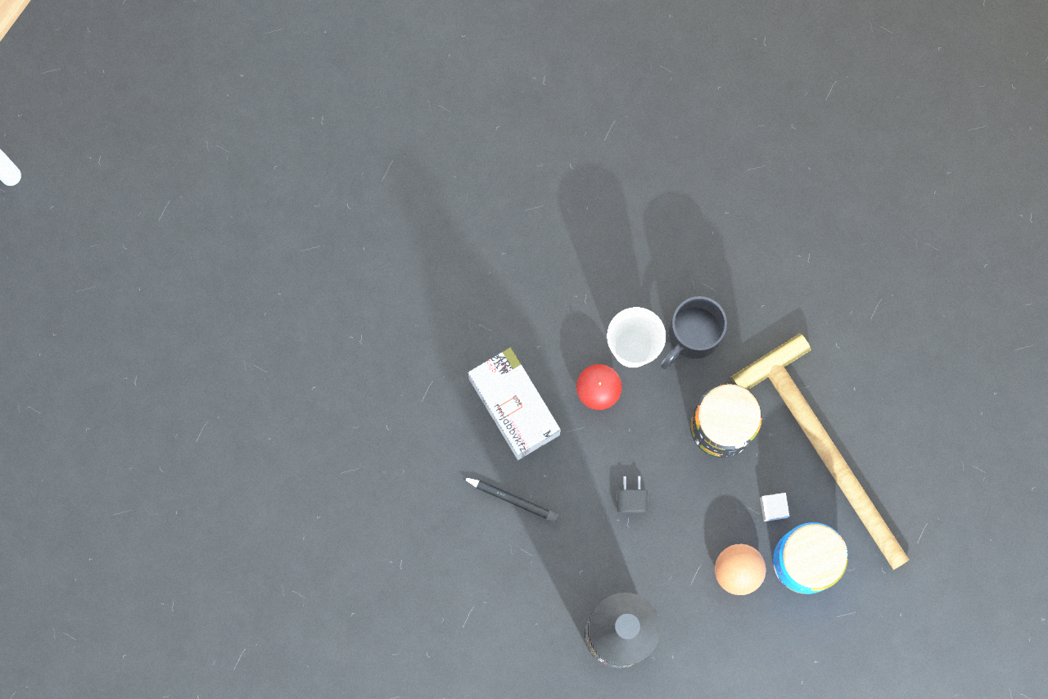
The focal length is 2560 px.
**Question:** Roughly how far is the mug seen at [696, 329] from the spot at pixel [830, 545] in the actual scene? Answer in a sentence.
**Answer:** From the mug seen at [696, 329] to the spot at pixel [830, 545] it is 0.35 m.

**Question:** I need the actual distance from the box seen at [514, 403] to the cube seen at [774, 507], not the on-screen one. Answer in a sentence.
**Answer:** A string stretched from the box seen at [514, 403] to the cube seen at [774, 507] would measure 0.37 m.

**Question:** What depth would a depth sensor at the camera report for the jar seen at [725, 420]? Answer in a sentence.
**Answer:** In this image, the depth of the jar seen at [725, 420] is roughly 3.28 m.

**Question:** What's the range from the camera to the mug seen at [696, 329]? Answer in a sentence.
**Answer:** The range from the camera to the mug seen at [696, 329] is 3.42 m.

**Question:** Can you tell how far the cube seen at [774, 507] is from the camera? Answer in a sentence.
**Answer:** Along the camera's viewing axis, the cube seen at [774, 507] is 3.36 m out.

**Question:** Depth to the box seen at [514, 403], please. Answer in a sentence.
**Answer:** Along the camera's viewing axis, the box seen at [514, 403] is 3.34 m out.

